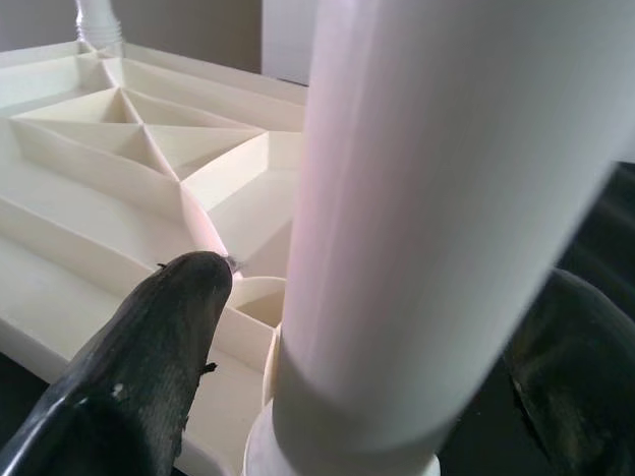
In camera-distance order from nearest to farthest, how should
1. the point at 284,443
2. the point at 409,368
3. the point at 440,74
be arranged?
the point at 440,74
the point at 409,368
the point at 284,443

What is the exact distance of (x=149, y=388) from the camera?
6.1 cm

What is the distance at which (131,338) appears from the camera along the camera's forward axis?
63mm

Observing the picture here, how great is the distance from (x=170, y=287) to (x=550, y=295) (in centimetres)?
7.0

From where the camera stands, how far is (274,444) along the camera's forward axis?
0.081m

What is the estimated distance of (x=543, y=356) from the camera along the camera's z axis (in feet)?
0.244

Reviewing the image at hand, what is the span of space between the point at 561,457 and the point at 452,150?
0.197ft

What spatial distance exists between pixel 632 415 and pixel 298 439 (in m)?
0.051

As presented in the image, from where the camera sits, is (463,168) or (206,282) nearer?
(463,168)

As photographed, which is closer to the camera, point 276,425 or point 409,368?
point 409,368

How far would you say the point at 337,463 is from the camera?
2.75 inches

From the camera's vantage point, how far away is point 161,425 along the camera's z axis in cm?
6.3

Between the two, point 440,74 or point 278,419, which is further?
point 278,419

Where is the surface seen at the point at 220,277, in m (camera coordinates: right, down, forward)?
(-0.022, 0.009, 0.091)

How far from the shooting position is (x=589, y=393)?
2.59 inches

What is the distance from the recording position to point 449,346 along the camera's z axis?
0.054 metres

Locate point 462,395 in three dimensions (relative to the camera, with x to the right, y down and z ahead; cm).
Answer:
(2.2, 2.4, 6.3)

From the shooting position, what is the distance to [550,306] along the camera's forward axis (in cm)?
7.5

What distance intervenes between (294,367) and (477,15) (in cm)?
5.3

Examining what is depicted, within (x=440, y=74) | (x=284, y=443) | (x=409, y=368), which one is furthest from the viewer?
(x=284, y=443)

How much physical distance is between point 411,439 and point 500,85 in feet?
0.179

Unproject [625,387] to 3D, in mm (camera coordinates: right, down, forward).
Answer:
(46, 22, 61)
